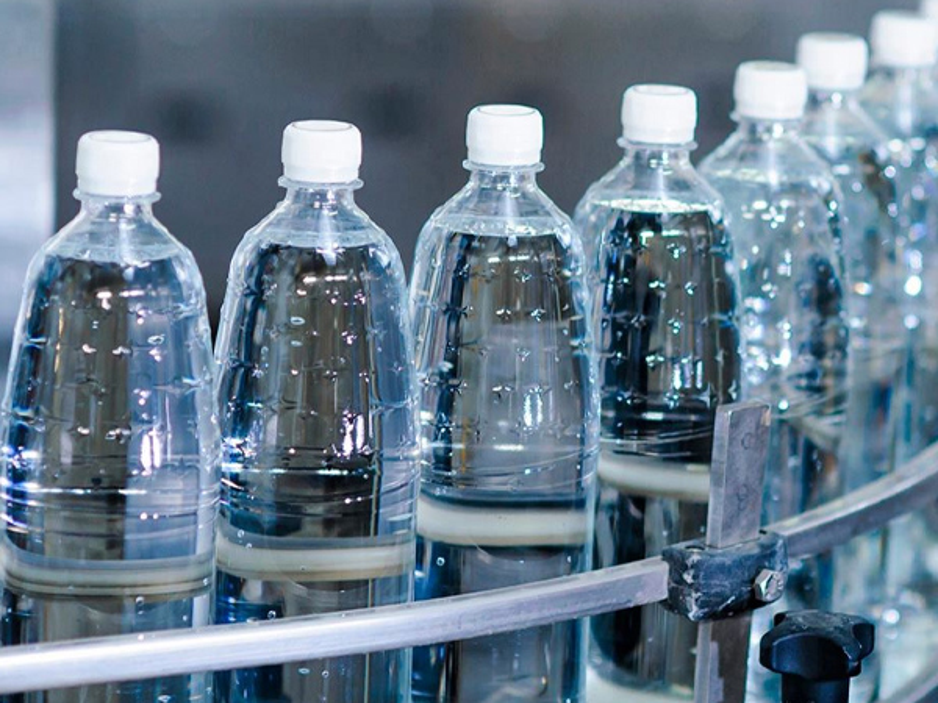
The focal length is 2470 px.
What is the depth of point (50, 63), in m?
1.33
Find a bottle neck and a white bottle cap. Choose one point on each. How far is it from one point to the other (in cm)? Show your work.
Bottle neck: at (116, 206), depth ≈ 92.2 cm
White bottle cap: at (118, 163), depth ≈ 87.8 cm
Offset in the image plane ≈ 1.5 cm
Depth offset = 92.2 - 87.8 = 4.4 cm
Total distance = √(offset in the image plane² + depth offset²) = √(1.5² + 4.4²) = 4.6 cm
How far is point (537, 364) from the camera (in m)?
1.00
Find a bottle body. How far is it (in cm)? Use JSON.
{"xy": [657, 394], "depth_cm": 106.7}
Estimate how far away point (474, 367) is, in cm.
100.5
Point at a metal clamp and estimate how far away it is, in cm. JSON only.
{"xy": [724, 577], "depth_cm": 91.2}
